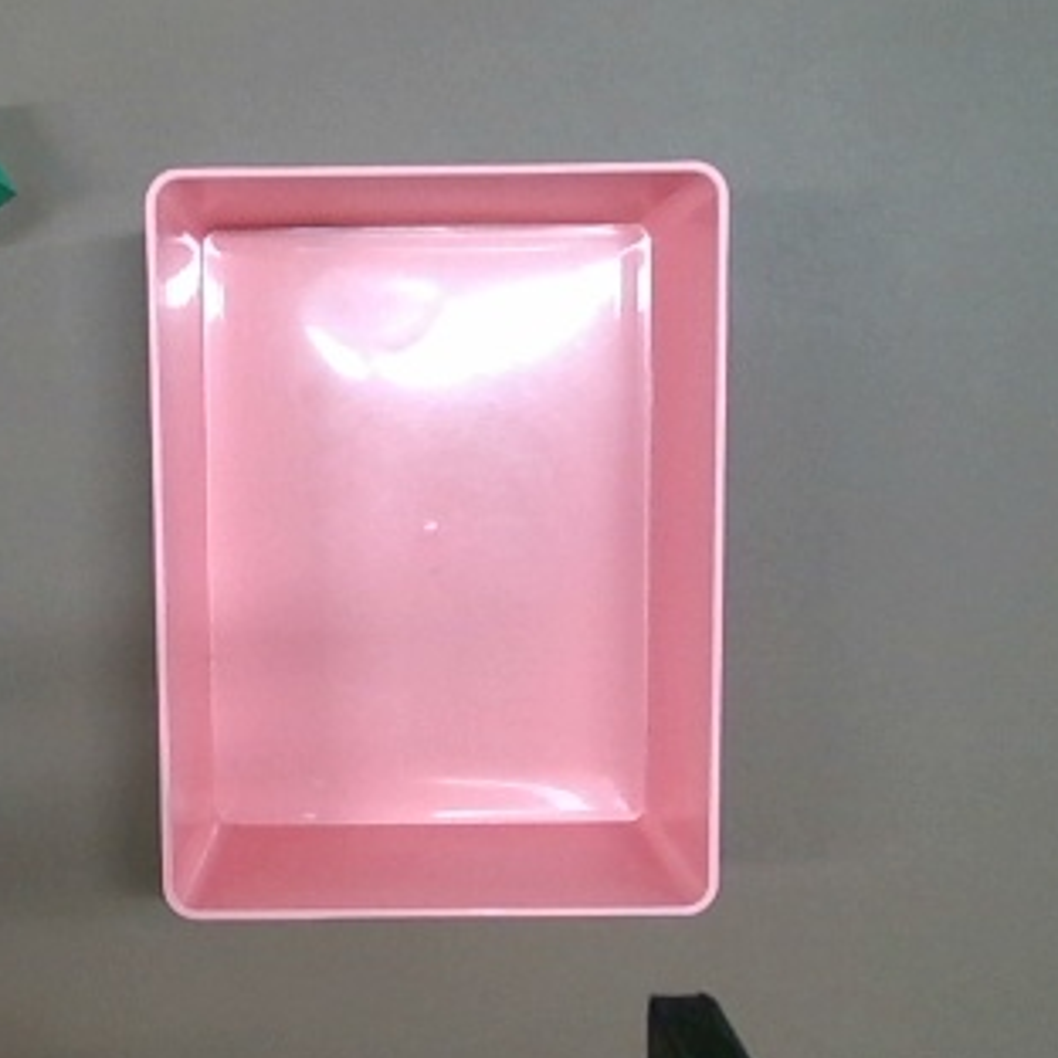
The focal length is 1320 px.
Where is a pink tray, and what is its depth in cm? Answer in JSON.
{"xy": [442, 879], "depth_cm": 59.8}
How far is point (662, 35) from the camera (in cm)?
62.3
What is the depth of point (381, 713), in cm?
66.0
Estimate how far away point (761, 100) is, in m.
0.625
